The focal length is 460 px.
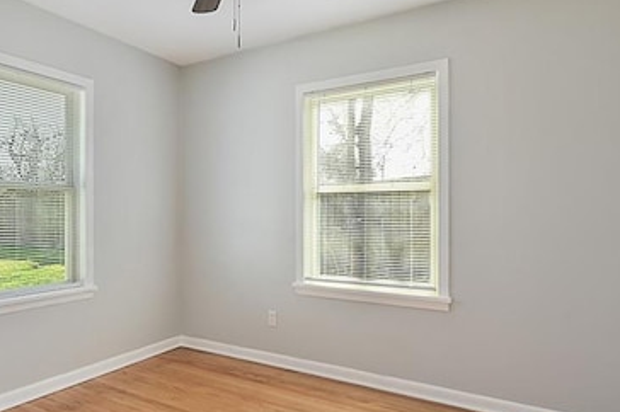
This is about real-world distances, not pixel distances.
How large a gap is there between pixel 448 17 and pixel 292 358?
2.69 meters

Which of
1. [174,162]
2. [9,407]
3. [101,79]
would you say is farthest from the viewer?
[174,162]

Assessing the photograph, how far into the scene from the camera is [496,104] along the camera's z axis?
9.98 ft

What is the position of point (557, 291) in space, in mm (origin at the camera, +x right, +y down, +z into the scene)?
(1382, 498, 2860)

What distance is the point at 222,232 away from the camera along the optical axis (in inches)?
157

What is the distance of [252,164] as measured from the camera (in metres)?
3.86

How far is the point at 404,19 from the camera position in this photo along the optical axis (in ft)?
10.9

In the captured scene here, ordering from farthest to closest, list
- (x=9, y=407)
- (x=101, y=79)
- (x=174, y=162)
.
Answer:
1. (x=174, y=162)
2. (x=101, y=79)
3. (x=9, y=407)

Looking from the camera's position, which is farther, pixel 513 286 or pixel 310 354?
pixel 310 354

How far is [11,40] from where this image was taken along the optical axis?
274 centimetres

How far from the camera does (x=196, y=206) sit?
13.5ft

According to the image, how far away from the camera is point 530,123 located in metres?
2.95

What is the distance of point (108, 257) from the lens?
3440mm

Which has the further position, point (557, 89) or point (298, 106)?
point (298, 106)

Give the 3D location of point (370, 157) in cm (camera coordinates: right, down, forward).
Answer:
(41, -35, 346)

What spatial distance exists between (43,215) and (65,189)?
25 centimetres

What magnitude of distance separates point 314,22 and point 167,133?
1613 mm

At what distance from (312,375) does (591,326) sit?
5.95ft

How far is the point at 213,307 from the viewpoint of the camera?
401 cm

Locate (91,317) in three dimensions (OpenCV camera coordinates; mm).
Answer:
(-1675, 851, 3274)

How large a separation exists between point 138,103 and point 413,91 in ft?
7.15

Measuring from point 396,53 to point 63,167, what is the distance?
98.4 inches

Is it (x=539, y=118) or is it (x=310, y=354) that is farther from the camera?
(x=310, y=354)
